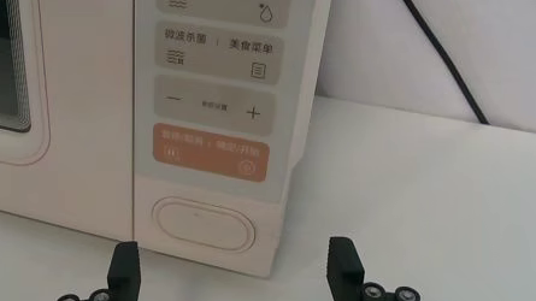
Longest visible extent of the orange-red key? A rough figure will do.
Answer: 58 millimetres.
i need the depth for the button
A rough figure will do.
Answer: 251 millimetres.
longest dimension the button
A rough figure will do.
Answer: 55 millimetres.
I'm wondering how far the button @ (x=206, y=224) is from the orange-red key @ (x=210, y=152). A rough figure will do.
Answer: 46 millimetres.
